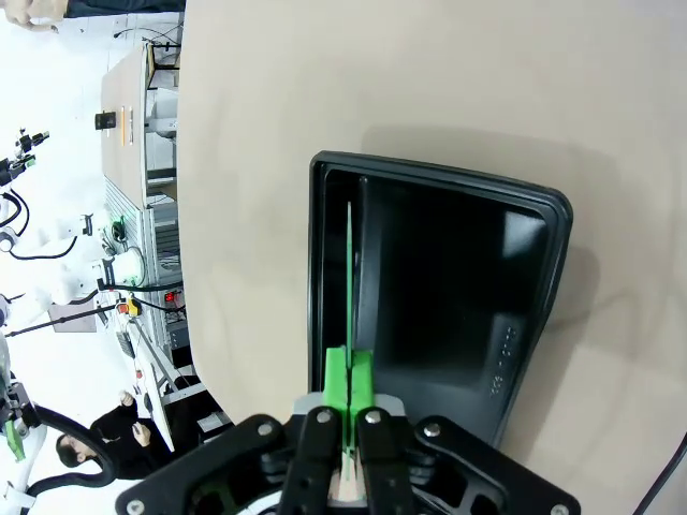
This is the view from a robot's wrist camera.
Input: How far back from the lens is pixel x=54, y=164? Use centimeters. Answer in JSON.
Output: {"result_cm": 211.9}
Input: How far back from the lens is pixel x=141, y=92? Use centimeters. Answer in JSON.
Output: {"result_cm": 108.4}
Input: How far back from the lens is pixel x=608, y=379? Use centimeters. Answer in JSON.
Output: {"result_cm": 13.5}
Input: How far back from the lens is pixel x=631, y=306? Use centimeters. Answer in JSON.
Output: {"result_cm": 12.4}
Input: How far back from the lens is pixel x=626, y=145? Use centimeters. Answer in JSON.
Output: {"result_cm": 11.3}
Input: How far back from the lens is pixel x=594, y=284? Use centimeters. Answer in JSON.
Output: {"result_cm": 13.6}
